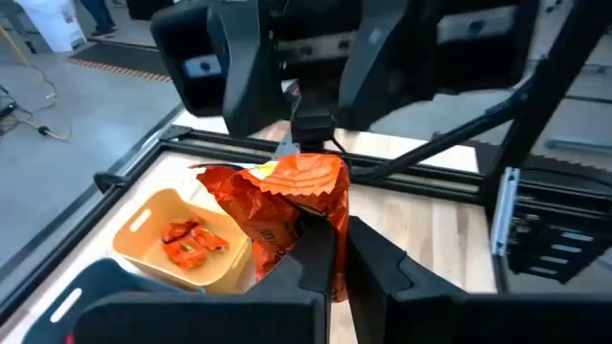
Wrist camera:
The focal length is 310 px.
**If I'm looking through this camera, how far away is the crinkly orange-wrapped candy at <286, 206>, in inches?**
It's about 3.8 in away.

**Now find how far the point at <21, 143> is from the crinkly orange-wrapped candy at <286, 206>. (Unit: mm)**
Roughly 3001 mm.

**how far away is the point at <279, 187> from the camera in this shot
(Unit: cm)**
Roughly 9.2 cm from the viewpoint.

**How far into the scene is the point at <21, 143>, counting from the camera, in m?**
The camera is 2.237 m from the point at <21, 143>.

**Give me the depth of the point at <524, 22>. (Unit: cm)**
It's about 13.2 cm away.

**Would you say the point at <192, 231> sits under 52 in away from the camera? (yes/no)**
Yes

